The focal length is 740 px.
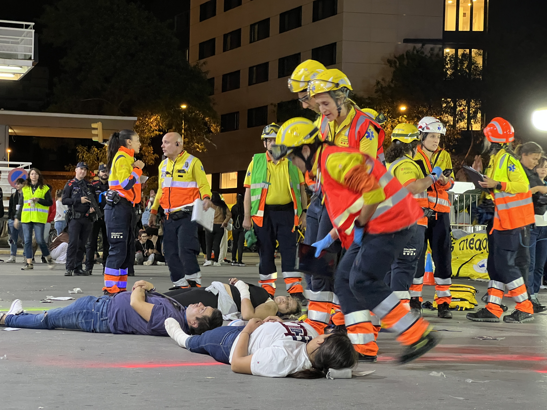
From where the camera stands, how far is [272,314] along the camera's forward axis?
6590 millimetres

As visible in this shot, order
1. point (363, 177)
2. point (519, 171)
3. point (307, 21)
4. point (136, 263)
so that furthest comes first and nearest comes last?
point (307, 21)
point (136, 263)
point (519, 171)
point (363, 177)

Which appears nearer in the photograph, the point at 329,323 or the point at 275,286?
the point at 329,323

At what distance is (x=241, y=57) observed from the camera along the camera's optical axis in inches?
2025

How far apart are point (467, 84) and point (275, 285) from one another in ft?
101

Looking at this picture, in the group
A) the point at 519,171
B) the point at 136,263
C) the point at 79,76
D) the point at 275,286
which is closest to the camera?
the point at 519,171

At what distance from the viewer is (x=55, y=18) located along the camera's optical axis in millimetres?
38438

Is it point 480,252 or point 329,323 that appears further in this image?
point 480,252

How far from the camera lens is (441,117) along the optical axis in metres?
37.4

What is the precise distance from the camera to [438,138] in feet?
26.0

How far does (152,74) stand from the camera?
3769cm

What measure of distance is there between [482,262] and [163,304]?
8.47m

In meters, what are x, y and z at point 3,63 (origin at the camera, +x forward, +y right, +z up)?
(27.61, -10.11, 5.30)

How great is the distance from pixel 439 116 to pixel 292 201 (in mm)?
29752

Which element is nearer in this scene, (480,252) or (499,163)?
(499,163)

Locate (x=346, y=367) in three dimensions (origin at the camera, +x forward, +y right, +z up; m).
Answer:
(4.50, 0.44, -0.99)

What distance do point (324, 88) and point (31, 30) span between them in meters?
24.8

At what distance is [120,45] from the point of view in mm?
37406

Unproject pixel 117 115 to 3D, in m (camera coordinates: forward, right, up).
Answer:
(36.72, -7.79, 4.45)

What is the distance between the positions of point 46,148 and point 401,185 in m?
39.0

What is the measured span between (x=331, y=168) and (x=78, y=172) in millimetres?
9806

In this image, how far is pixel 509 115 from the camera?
115ft

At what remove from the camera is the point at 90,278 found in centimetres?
1234
